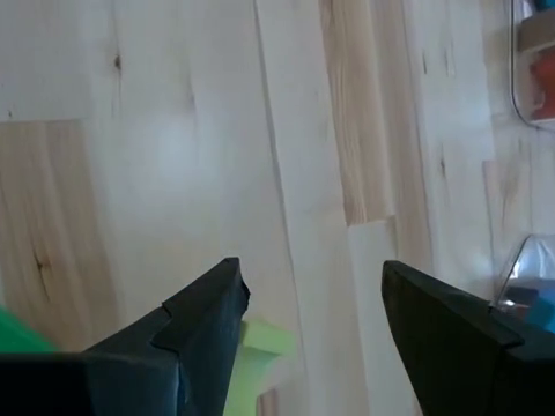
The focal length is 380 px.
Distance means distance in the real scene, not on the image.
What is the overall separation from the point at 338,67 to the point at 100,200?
6.25 inches

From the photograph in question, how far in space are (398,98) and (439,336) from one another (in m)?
0.217

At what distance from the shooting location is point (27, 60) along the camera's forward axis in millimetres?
150

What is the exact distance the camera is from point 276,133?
0.691ft

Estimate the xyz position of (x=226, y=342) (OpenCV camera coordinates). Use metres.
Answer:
(-0.012, 0.032, 0.089)

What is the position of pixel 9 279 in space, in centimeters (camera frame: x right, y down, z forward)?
(-10.4, 2.8, 14.6)

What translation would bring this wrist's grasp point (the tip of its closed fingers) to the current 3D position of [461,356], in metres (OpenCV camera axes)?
(0.023, 0.009, -0.039)

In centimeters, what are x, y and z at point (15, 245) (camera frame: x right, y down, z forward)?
(-10.3, 1.5, 14.7)

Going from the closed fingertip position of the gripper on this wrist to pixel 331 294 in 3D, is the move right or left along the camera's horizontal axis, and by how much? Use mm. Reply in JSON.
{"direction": "right", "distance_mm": 21}

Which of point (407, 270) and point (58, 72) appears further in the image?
point (58, 72)

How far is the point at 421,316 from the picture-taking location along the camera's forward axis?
8.5 centimetres

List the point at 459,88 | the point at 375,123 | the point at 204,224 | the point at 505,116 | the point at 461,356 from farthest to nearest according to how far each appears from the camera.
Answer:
the point at 505,116 → the point at 459,88 → the point at 375,123 → the point at 204,224 → the point at 461,356

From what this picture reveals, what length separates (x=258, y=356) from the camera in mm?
176

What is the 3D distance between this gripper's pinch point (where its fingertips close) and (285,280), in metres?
0.105

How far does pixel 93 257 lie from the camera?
0.530 ft

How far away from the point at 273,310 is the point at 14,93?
0.510 ft

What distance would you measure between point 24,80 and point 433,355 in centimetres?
17.2

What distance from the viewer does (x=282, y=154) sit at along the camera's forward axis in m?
0.213

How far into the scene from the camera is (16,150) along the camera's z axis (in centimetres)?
14.8

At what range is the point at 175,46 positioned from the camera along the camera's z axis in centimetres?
18.1

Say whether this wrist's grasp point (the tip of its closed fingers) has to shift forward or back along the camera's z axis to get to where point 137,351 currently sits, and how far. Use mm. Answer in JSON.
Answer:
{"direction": "back", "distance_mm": 51}

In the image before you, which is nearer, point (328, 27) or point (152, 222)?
point (152, 222)

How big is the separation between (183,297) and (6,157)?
11.5cm

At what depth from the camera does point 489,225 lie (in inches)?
12.59

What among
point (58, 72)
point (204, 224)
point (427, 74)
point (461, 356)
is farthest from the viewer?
point (427, 74)

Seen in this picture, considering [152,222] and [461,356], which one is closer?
[461,356]
